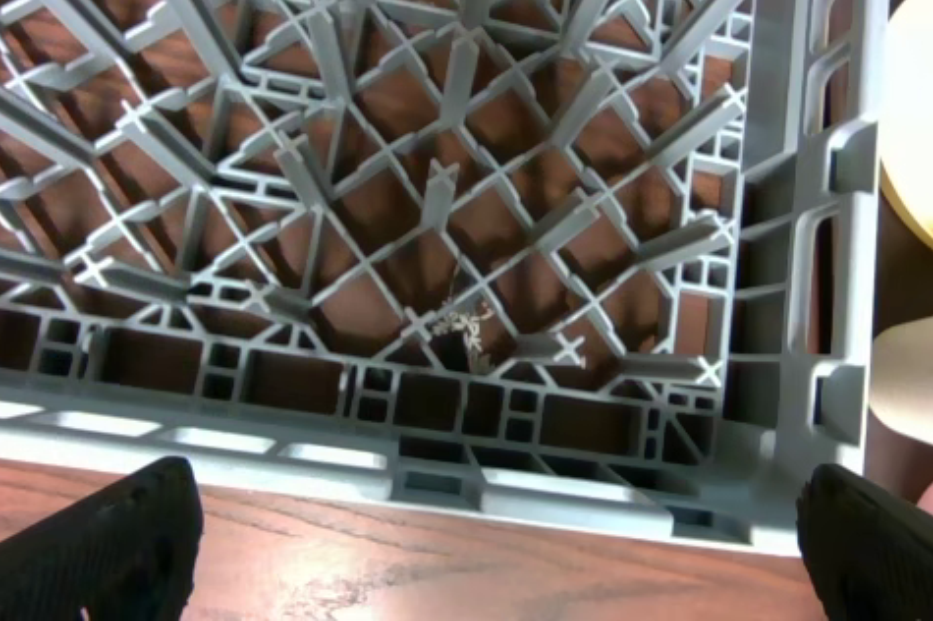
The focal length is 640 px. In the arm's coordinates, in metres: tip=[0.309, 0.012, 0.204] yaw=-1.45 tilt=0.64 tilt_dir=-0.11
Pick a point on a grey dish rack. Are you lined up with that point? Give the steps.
Grey dish rack: at (360, 169)
Spot straight below the gripper: (424, 413)
Error right in the image ~ -0.034 m
Error up in the image ~ 0.112 m
Image right, in the arm's axes = (cos(yaw), sin(yaw)) = (cos(-1.45), sin(-1.45)) = (0.121, -0.993)
Image up, in the arm's axes = (-sin(yaw), cos(yaw)) = (0.993, 0.121)
Move = error right * image right + error up * image up = -0.034 * (0.121, -0.993) + 0.112 * (0.993, 0.121) = (0.107, 0.047) m
New position = tip + move = (0.309, 0.012) + (0.107, 0.047) = (0.416, 0.059) m
Distance to move = sqrt(0.107**2 + 0.047**2) = 0.117 m
Lined up (within 0.02 m)? 0.117 >= 0.02, so no
